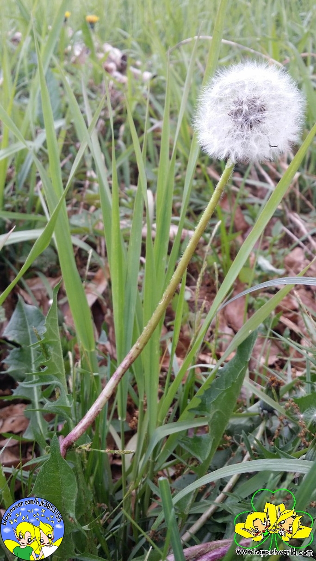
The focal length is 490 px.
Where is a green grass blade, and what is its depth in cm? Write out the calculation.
Pixel: (62, 226)
Edge pixels: (35, 40), (87, 349)
Size in pixels = √((87 − 35)² + (349 − 40)²) = 313 px
Actual size ≈ 16.2 cm
Distance = focal length × actual size / size in pixels = 490 × 16.2 / 313 = 25.4 cm
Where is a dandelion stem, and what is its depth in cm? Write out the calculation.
Pixel: (152, 320)
Edge pixels: (65, 455), (233, 165)
Size in pixels = √((233 − 65)² + (455 − 165)²) = 335 px
Actual size ≈ 13.7 cm
Distance = focal length × actual size / size in pixels = 490 × 13.7 / 335 = 20.0 cm
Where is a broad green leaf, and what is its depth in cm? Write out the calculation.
Pixel: (219, 401)
Edge pixels: (201, 471), (255, 331)
Size in pixels = √((255 − 201)² + (471 − 331)²) = 150 px
Actual size ≈ 7.0 cm
Distance = focal length × actual size / size in pixels = 490 × 7.0 / 150 = 22.9 cm
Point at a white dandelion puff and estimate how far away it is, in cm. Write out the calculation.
Pixel: (249, 113)
Edge pixels: (197, 133), (302, 94)
Size in pixels = √((302 − 197)² + (133 − 94)²) = 112 px
Actual size ≈ 4.7 cm
Distance = focal length × actual size / size in pixels = 490 × 4.7 / 112 = 20.6 cm
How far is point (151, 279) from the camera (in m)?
0.24
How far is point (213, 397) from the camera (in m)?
0.23
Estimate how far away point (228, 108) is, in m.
0.20
